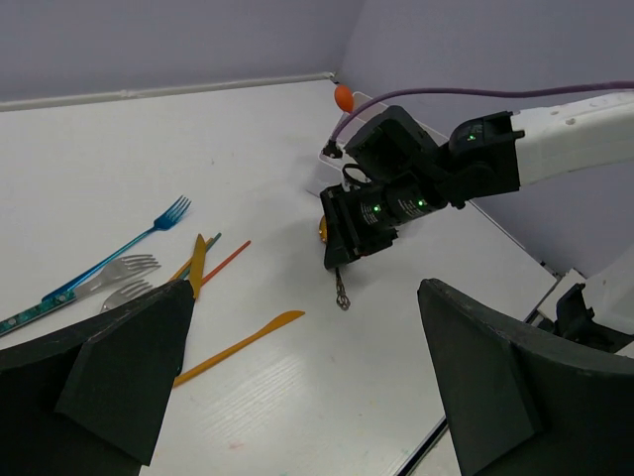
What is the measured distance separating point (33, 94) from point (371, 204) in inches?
22.20

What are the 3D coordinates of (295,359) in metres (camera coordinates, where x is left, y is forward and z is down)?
(0.029, 0.459, 0.137)

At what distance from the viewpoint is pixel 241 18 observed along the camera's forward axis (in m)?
0.735

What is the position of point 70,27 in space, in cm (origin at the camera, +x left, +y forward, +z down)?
(36.8, 56.8, -32.0)

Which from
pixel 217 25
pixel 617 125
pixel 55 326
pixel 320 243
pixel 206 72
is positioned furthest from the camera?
pixel 206 72

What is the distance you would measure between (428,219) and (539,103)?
299mm

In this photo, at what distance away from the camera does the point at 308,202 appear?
0.648 meters

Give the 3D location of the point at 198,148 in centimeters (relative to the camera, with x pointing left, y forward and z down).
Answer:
(20.2, 64.4, -15.9)

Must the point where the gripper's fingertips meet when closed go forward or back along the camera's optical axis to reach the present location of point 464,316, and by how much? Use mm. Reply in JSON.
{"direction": "back", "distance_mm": 47}

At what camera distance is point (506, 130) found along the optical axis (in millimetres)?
360

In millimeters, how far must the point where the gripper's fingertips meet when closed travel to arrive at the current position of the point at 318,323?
363

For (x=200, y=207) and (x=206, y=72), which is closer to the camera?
(x=200, y=207)

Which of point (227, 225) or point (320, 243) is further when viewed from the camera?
point (320, 243)

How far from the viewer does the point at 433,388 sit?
0.498 m

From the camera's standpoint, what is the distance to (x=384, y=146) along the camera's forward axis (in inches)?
15.35

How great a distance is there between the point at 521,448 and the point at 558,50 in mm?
801

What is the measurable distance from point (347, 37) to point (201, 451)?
94.1cm

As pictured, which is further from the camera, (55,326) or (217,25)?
(217,25)

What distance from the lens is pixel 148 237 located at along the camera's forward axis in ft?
1.635

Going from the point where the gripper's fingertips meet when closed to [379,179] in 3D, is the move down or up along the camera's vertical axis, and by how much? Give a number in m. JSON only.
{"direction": "up", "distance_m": 0.085}

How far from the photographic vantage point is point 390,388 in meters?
0.477

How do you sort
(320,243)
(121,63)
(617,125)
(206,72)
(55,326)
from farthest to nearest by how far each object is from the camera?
(206,72), (121,63), (320,243), (55,326), (617,125)

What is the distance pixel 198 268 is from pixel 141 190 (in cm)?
15.6

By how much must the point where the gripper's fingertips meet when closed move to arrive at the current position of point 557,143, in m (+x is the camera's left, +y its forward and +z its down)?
(-0.216, 0.189, -0.105)

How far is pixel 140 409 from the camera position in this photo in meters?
0.104

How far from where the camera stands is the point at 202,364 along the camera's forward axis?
416 mm

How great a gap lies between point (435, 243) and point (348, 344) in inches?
11.43
